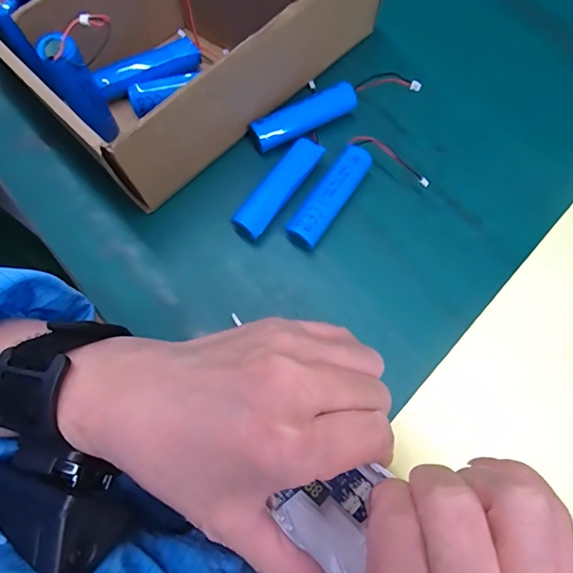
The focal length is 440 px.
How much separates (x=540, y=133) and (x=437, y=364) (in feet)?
0.565

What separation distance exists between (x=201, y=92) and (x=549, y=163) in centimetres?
22.0

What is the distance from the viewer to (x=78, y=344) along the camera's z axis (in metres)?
0.189

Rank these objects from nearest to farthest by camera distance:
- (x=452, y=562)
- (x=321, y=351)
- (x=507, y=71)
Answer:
(x=452, y=562) → (x=321, y=351) → (x=507, y=71)

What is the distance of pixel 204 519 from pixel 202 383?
50 millimetres

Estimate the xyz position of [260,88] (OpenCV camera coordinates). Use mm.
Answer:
(-15, -113, 251)

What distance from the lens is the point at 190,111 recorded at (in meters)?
0.220

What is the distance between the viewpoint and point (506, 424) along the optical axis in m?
0.243

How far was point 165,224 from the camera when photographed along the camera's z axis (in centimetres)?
26.6

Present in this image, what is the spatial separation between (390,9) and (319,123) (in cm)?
10.6

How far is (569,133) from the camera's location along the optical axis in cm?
28.7

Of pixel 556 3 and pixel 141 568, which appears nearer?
pixel 141 568

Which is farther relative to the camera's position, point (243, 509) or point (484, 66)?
point (484, 66)

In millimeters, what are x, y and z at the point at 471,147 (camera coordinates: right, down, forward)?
(120, -90, 285)

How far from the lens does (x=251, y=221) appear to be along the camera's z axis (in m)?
0.251

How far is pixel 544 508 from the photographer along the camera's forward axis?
129 mm

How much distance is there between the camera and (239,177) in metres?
0.273

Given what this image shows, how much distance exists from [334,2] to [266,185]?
0.339 ft

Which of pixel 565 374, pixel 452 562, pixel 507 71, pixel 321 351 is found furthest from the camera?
pixel 507 71

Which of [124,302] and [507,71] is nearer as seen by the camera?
[124,302]

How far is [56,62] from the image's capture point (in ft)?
0.697

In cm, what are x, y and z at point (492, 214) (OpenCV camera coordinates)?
(12.5, -4.4, 26.6)

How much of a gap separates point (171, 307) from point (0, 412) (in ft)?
0.318
